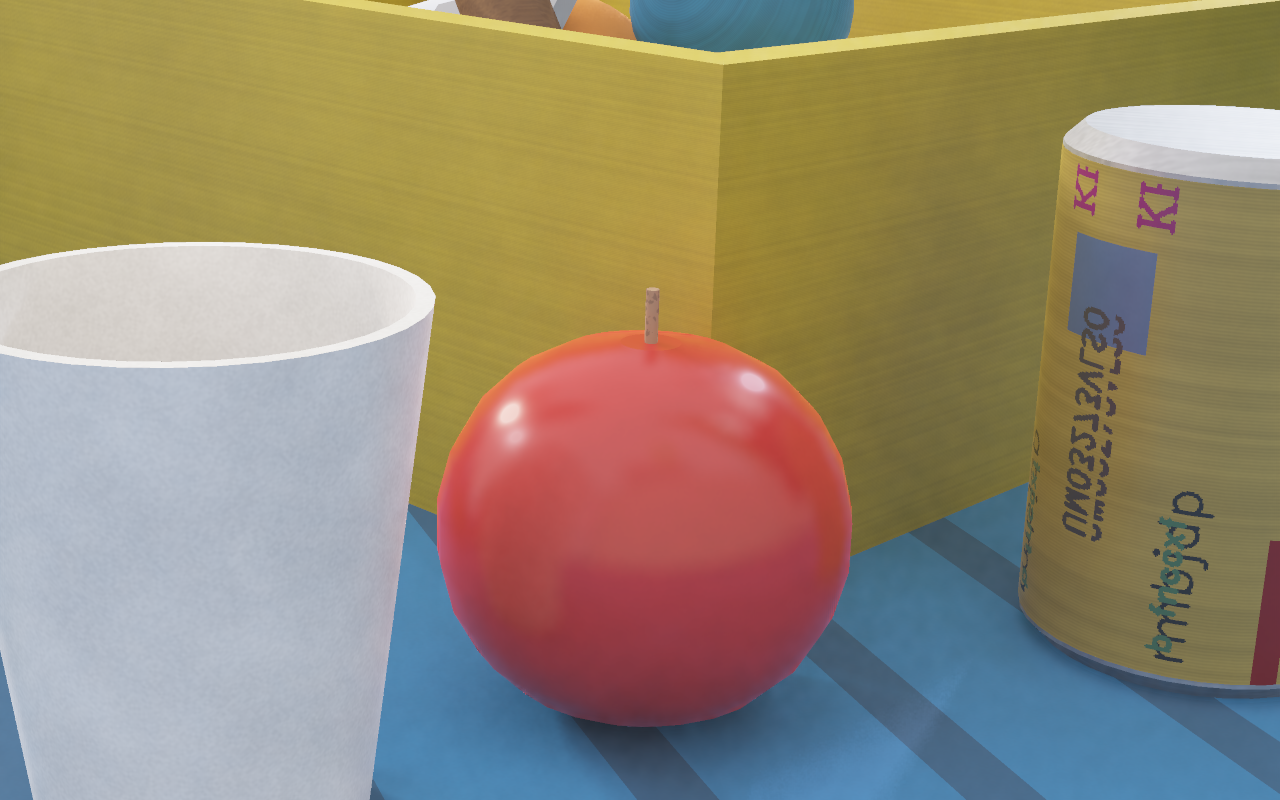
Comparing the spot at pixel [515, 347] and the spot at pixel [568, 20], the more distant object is the spot at pixel [568, 20].
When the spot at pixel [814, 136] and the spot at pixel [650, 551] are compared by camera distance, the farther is the spot at pixel [814, 136].
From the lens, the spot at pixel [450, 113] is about 44.1 centimetres away.
